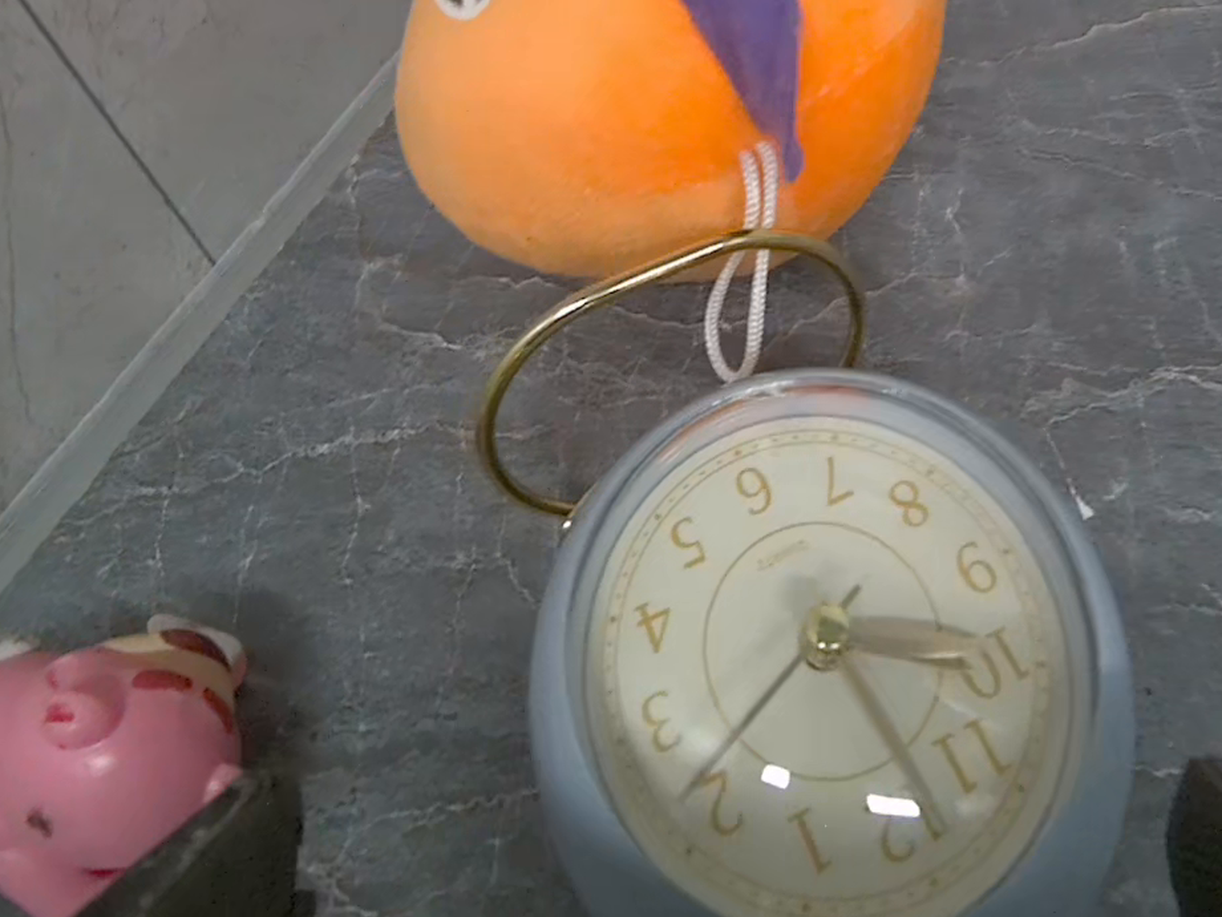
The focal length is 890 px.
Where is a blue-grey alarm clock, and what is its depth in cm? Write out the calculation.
Location: (829, 746)
Edges: (532, 694), (1112, 593)
Size in the image = sqrt((1112 - 532)^2 + (694 - 593)^2) = 589 px
Real size: about 8.0 cm
Depth = focal length * real size / size in the image = 890 * 8.0 / 589 = 12.1 cm
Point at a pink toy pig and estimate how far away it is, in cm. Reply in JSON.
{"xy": [63, 786], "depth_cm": 13.5}
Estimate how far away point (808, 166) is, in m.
0.168
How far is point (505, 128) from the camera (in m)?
0.165
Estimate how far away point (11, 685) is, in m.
0.145
